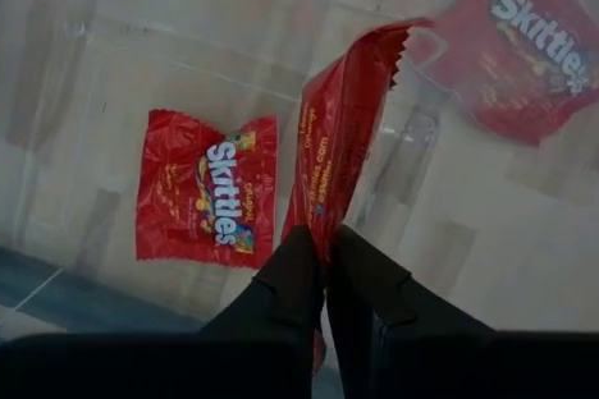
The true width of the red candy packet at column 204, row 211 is 69 mm.
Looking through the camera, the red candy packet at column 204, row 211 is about 208 mm away.
